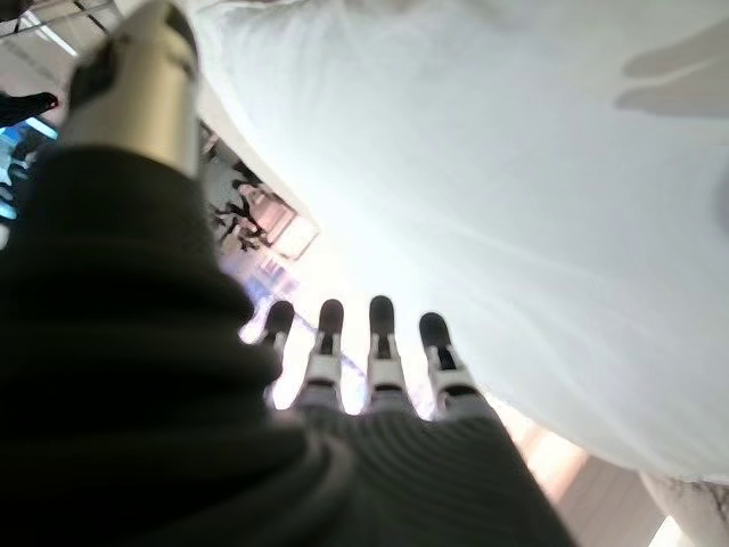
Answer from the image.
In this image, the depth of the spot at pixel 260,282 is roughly 118 in.
